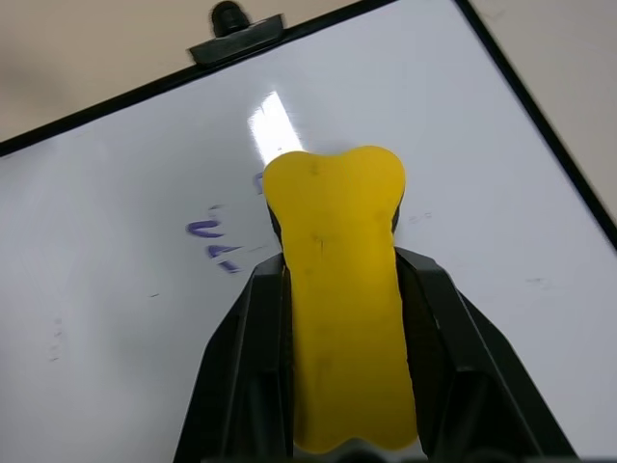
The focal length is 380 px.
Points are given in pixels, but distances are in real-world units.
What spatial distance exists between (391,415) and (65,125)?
0.127 metres

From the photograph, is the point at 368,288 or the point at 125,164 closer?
the point at 368,288

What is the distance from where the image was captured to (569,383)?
0.103m

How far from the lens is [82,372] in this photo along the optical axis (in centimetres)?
10.3

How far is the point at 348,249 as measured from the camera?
86 mm

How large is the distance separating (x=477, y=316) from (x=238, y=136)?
8.5 cm

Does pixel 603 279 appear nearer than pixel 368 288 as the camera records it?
No

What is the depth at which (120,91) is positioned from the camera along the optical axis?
12.4 cm

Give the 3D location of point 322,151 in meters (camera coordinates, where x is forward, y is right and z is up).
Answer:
(0.118, 0.006, 0.025)

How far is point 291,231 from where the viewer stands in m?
0.088

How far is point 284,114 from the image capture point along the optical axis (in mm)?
121

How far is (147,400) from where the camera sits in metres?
0.101

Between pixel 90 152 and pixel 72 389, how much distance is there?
0.070 m

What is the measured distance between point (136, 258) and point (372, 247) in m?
0.069

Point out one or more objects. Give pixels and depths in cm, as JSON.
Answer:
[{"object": "yellow eraser", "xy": [342, 289], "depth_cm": 8.3}]

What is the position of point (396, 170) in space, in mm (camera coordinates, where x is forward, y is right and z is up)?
(95, 23, 15)

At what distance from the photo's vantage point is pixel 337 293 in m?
0.083

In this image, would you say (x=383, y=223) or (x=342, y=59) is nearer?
(x=383, y=223)
